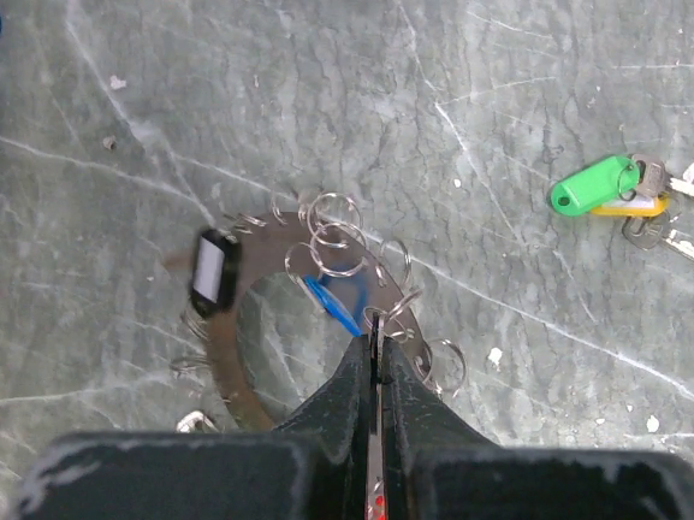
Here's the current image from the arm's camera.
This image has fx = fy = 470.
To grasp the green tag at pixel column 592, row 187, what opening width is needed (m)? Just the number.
0.021
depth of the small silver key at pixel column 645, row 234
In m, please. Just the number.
0.259
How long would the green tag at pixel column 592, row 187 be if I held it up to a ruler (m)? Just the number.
0.050
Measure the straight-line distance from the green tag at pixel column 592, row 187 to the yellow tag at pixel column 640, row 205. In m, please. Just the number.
0.029
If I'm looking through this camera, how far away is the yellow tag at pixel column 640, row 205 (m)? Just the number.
0.256
